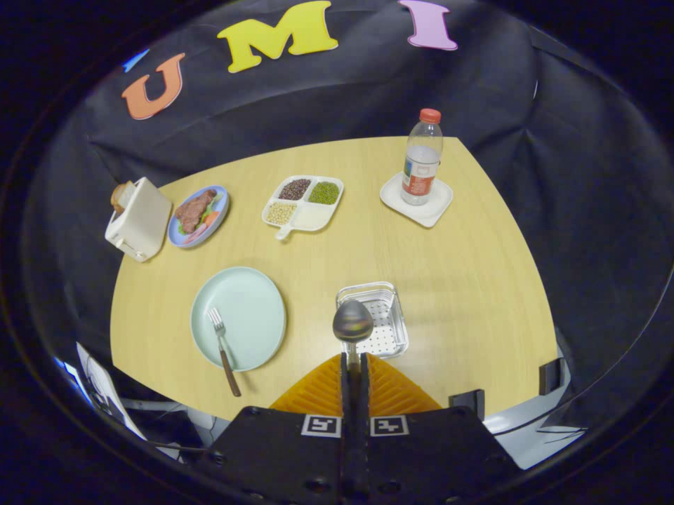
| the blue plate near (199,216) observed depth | 20 inches. |
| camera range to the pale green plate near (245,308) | 14 inches. |
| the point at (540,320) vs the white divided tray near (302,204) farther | The white divided tray near (302,204). |
